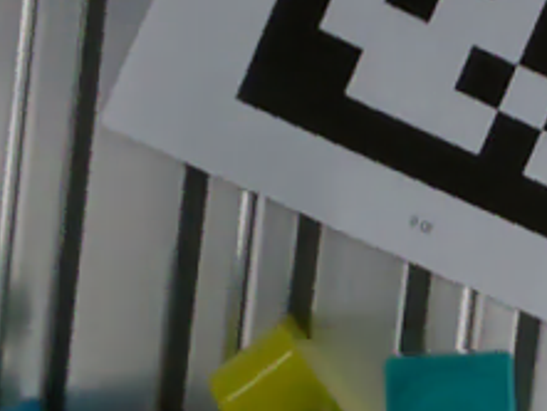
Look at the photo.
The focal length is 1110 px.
the depth at the spot at (540, 189), in centimetres? No need to be exact. Answer: About 38 cm
Depth reading at the spot at (464, 179), in centimetres? No need to be exact. Answer: About 38 cm
What's the distance to the spot at (501, 154) from the camera position, in centimetres? No need to be exact. Answer: About 38 cm
From where this photo was taken, how far away is the spot at (45, 35), in centimetres? No need to be exact. Answer: About 40 cm
please estimate depth for the spot at (43, 147)
Use centimetres. No need to be exact. Answer: About 40 cm
